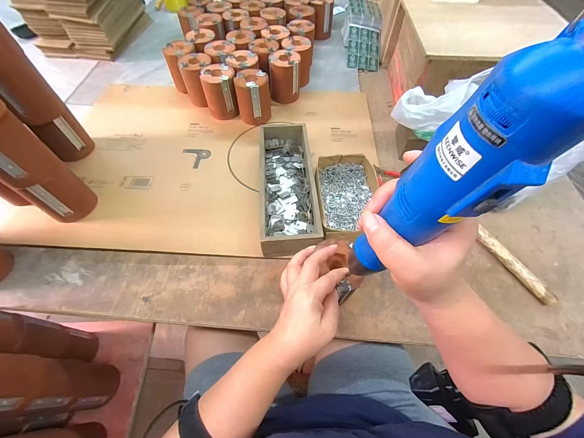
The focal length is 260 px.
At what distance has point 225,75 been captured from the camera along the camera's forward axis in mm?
584

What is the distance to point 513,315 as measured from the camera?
411 millimetres

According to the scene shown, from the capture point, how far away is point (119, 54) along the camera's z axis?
2.669ft

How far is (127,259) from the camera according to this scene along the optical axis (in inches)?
18.12

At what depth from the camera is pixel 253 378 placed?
25.3 centimetres

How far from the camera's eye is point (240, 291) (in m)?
0.43

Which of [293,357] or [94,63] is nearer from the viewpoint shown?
[293,357]

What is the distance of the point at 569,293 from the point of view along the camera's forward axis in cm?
42.8

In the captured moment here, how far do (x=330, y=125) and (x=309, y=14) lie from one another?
15.19 inches

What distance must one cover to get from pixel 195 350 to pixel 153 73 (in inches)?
30.67

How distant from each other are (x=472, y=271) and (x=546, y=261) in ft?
0.46

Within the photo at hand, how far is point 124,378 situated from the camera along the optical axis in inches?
21.59

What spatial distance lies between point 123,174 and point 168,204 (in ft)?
0.47

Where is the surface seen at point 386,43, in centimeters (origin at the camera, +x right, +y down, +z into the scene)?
(28.5, -52.9, 76.7)

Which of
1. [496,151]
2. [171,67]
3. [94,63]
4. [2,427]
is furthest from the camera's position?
[94,63]

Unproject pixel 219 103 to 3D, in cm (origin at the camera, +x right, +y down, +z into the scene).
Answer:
(-17.6, -28.0, 61.6)

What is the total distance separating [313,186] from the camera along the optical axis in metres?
0.46

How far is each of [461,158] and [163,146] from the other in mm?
626

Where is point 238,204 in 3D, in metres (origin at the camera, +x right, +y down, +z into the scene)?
(-0.106, -0.029, 0.508)

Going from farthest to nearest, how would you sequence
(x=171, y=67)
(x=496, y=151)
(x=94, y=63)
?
(x=94, y=63) > (x=171, y=67) > (x=496, y=151)

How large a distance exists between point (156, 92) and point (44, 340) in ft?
2.05

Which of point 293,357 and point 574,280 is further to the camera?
point 574,280

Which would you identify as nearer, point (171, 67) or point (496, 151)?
point (496, 151)
